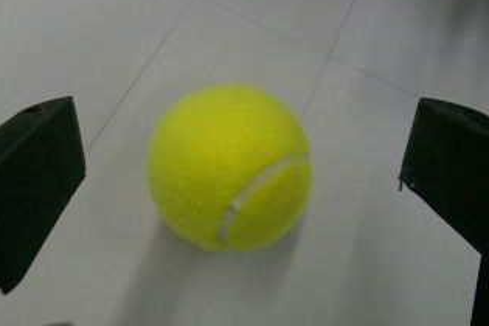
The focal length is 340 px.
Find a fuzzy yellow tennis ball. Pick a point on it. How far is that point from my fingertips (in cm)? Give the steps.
Where the fingertips would meet: at (236, 125), depth ≈ 10.8 cm
Fuzzy yellow tennis ball: at (230, 166), depth ≈ 10.9 cm
Ahead = object depth − fingertip depth = 10.9 − 10.8 = 0.1 cm
Right of the fingertips ≈ -0.2 cm
Down from the fingertips ≈ 1.3 cm
Distance = √(ahead² + right² + down²) = √(0.1² + (-0.2)² + 1.3²) = 1.3 cm
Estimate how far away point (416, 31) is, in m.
0.221
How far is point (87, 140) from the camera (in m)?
0.174
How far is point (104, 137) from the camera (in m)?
0.175
